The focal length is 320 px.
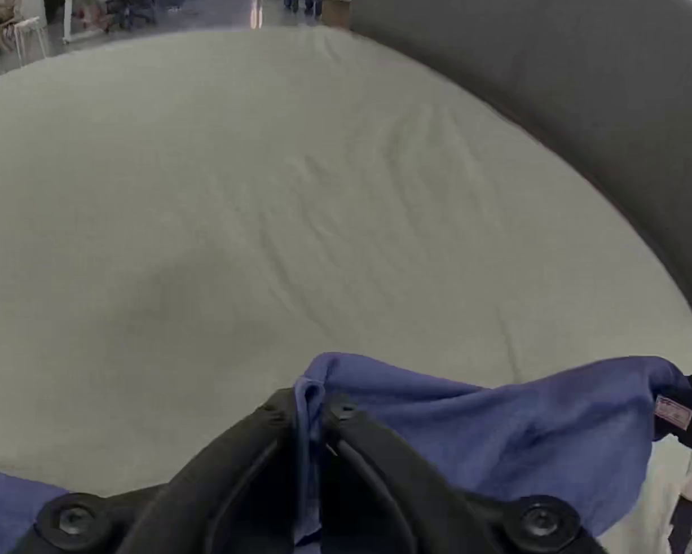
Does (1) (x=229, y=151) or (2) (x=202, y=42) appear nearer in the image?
(1) (x=229, y=151)

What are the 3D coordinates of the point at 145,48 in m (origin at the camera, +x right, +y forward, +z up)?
(-0.539, 0.610, 0.629)

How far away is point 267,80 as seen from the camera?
21.37 inches

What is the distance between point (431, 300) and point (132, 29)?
4.30 meters

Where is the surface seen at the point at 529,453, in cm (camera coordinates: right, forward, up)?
(11.9, 16.7, -11.3)

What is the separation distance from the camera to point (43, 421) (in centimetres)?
14.8

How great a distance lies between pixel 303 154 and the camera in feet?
1.31

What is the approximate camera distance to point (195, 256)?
0.882 ft

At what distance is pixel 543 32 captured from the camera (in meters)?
0.50

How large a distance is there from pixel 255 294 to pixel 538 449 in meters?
0.24

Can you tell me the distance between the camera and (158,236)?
270 mm

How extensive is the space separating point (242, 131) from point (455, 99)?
584mm

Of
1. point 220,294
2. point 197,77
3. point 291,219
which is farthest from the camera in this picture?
point 197,77

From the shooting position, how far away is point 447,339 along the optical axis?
28.1cm

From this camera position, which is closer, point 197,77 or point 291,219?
point 291,219

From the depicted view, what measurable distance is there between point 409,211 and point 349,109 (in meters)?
0.27

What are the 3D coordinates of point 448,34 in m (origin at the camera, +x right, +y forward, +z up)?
(0.311, 0.700, 0.660)

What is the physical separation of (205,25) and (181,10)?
1311 mm

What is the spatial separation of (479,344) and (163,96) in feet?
1.97

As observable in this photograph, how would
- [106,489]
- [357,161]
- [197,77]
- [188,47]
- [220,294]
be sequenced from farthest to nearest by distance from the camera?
[188,47], [197,77], [357,161], [220,294], [106,489]

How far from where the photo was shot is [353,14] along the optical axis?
3.039ft

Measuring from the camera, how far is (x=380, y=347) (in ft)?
0.86

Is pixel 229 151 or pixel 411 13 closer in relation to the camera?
pixel 229 151
